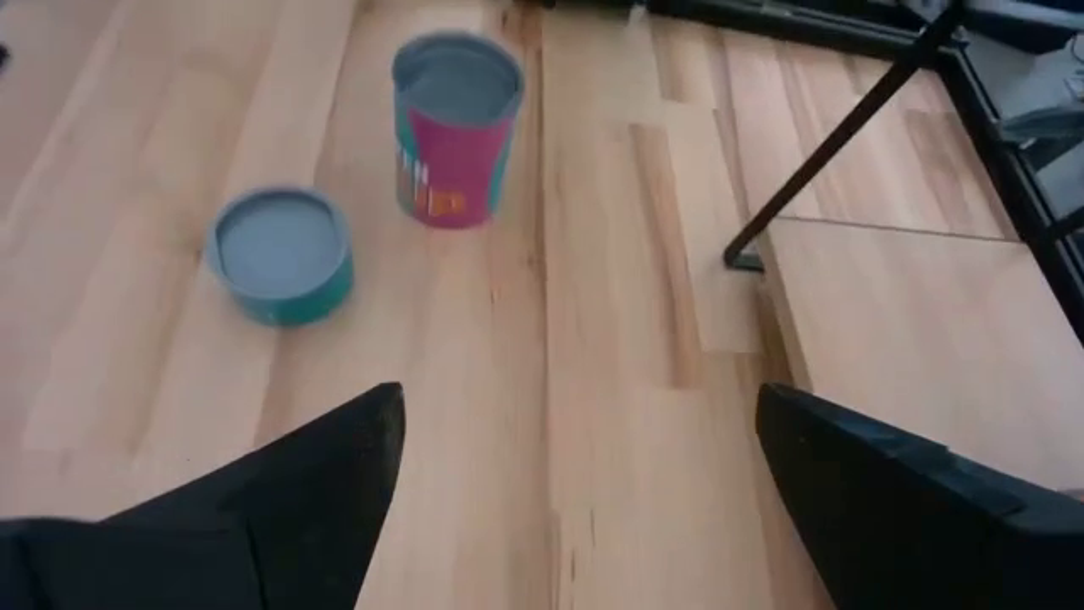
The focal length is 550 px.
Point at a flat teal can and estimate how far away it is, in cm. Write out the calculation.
Position in the image: (285, 255)
Opposite edges: (280, 188), (280, 326)
Span in pixels = 326 − 188 = 138 px
Physical span ≈ 7.0 cm
Depth = focal length × physical span ÷ span in pixels = 550 × 7.0 ÷ 138 = 27.9 cm
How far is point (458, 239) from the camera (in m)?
0.32
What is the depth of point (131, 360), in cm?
25.2
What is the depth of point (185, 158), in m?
0.31
